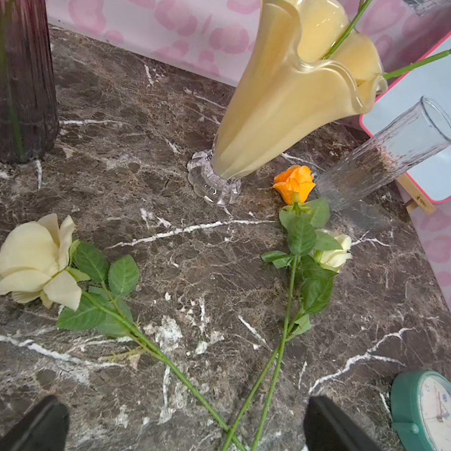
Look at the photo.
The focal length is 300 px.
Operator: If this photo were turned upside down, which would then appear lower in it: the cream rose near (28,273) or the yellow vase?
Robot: the yellow vase
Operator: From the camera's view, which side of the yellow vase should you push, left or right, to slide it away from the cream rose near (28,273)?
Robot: left
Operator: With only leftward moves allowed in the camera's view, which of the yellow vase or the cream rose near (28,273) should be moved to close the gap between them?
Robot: the yellow vase
